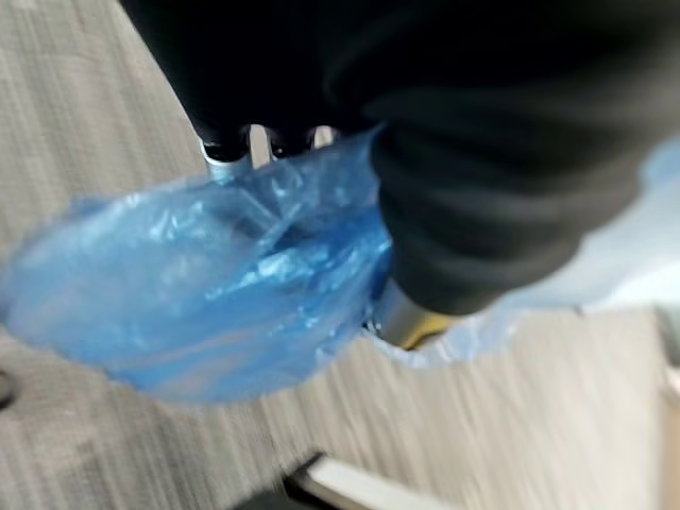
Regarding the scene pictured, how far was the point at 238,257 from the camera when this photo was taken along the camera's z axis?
116 mm

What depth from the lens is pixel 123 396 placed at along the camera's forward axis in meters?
0.506

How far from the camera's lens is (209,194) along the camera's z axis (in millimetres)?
113

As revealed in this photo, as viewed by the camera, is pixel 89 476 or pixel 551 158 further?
pixel 89 476

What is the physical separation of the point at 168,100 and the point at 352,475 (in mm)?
789

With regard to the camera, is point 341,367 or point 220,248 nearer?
point 220,248

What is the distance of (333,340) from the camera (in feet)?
0.417

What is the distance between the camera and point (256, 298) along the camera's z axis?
0.381ft

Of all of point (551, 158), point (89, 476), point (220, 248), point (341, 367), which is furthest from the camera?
point (341, 367)

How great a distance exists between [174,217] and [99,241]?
0.087ft

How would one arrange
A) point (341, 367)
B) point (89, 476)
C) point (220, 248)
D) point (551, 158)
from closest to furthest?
point (551, 158)
point (220, 248)
point (89, 476)
point (341, 367)

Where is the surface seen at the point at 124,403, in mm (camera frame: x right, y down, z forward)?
(-337, 195, 506)

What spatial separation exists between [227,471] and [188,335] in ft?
1.956

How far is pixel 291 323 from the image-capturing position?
11.7cm

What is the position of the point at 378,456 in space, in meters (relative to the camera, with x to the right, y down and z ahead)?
(0.078, 0.454, 0.833)

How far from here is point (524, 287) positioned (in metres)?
0.078

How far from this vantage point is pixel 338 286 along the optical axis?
115 millimetres

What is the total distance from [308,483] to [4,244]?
606mm

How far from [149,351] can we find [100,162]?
0.562 m

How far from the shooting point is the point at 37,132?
48.2cm

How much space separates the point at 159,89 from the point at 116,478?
0.647 metres

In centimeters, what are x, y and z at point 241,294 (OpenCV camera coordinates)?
(-3.7, 0.7, 11.7)

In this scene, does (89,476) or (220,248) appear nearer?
(220,248)
